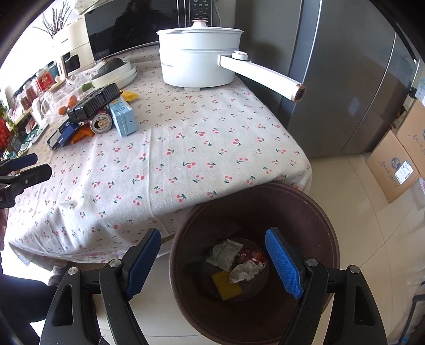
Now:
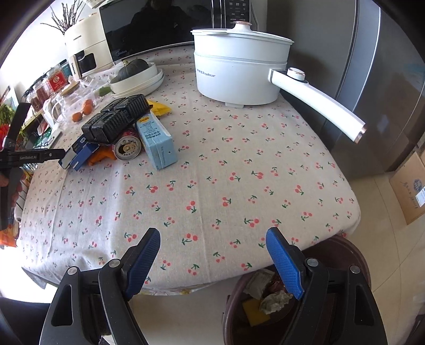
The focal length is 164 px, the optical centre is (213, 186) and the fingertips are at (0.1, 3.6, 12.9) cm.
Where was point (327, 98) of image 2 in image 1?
[264, 69]
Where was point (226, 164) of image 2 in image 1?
[174, 128]
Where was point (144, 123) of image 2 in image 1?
[114, 103]
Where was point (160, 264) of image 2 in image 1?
[113, 198]
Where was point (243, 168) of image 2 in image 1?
[188, 130]
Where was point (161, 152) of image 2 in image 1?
[124, 121]
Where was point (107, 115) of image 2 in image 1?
[87, 99]
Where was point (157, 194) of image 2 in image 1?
[119, 152]
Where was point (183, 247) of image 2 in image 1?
[132, 185]
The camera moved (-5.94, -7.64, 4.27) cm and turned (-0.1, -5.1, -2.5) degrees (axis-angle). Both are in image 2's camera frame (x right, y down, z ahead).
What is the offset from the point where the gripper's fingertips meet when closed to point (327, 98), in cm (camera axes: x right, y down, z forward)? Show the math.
In image 1: (264, 69)
Lens distortion: too large to triangulate
Estimated depth ≈ 19.3 cm
Right of the camera ≈ 18.9 cm
Down from the camera ≈ -14.6 cm
Offset = (right, down, depth) - fingertips = (18.9, -14.6, 19.3) - (0.1, 3.6, 12.9) = (18.8, -18.2, 6.4) cm
Between the fingers? no
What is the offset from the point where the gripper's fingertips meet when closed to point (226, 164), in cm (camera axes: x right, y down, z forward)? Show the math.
In image 1: (174, 128)
Lens distortion: too large to triangulate
Estimated depth ≈ 24.3 cm
Right of the camera = (x - centre x) · depth / focal length = (226 - 213) · 24.3 / 164 = 1.9 cm
Down from the camera = (y - centre y) · depth / focal length = (164 - 186) · 24.3 / 164 = -3.3 cm
Offset = (right, down, depth) - fingertips = (1.9, -3.3, 24.3) - (0.1, 3.6, 12.9) = (1.8, -6.9, 11.4) cm
Between the fingers? no
